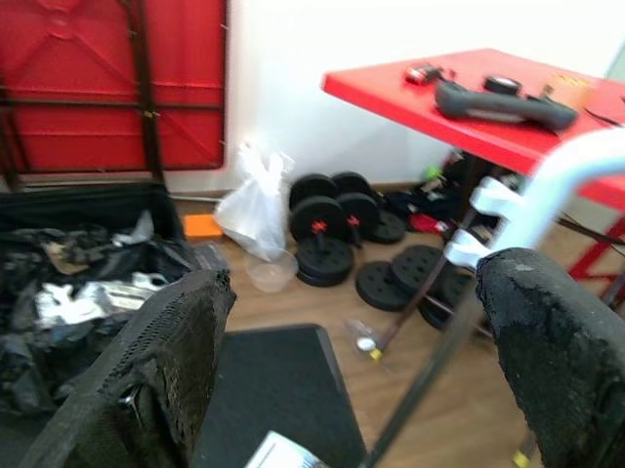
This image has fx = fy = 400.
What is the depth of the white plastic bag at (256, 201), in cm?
136.7
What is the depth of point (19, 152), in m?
1.150
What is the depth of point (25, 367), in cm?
77.8
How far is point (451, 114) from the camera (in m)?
0.582
